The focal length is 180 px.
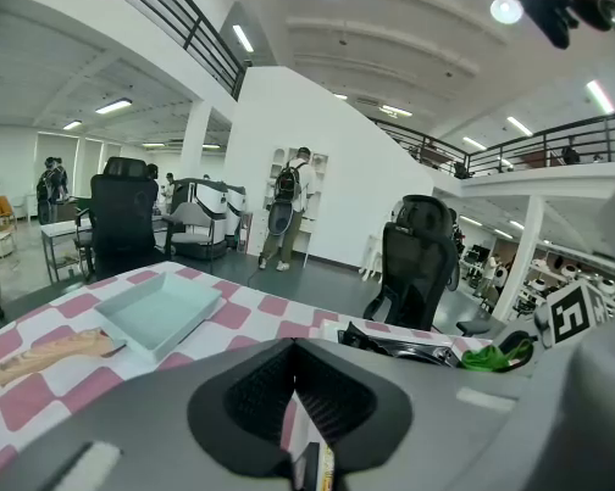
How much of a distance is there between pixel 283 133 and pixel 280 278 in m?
2.45

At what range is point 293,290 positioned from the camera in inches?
81.89

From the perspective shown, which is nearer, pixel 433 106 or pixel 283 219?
pixel 283 219

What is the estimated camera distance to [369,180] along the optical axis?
9.697 ft

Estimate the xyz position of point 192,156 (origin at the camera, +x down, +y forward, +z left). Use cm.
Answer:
(-135.5, 229.7, 170.1)

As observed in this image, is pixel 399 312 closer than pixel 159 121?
Yes

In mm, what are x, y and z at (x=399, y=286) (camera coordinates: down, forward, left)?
(209, 876, -472)

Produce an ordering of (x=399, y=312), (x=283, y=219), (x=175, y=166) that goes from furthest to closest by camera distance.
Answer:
(x=175, y=166), (x=283, y=219), (x=399, y=312)

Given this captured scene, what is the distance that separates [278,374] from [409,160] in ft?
12.06

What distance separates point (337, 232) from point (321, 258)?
1.795 feet

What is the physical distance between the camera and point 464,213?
405.8cm

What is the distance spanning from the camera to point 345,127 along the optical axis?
2.81m

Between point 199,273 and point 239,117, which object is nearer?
point 199,273

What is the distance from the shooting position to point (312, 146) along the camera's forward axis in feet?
9.51

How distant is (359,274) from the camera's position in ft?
10.44

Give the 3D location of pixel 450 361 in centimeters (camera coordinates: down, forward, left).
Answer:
(17.9, 21.9, -22.8)

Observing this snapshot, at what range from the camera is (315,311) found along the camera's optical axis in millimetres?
452

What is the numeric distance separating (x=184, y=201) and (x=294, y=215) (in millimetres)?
1398

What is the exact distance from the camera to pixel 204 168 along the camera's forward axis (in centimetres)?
393.3

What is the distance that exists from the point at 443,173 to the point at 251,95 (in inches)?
182.02

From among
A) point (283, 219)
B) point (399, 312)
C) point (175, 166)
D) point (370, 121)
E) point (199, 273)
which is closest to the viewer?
point (199, 273)

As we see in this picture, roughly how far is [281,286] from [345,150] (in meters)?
2.43

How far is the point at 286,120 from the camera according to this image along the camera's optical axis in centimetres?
284.6
